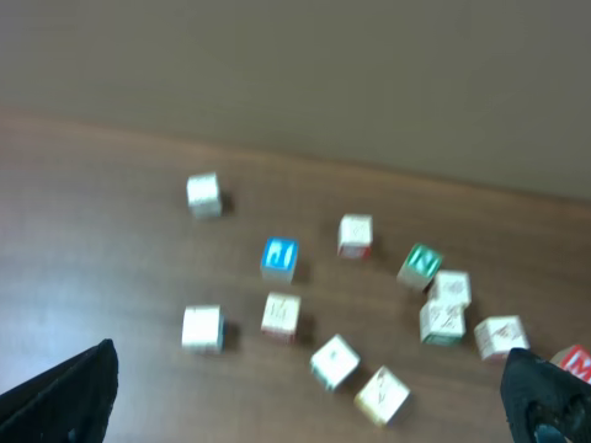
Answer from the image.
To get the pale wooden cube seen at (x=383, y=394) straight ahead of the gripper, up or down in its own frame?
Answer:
Shift down.
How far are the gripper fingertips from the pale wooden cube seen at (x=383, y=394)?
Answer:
My estimate: 25.5 centimeters.
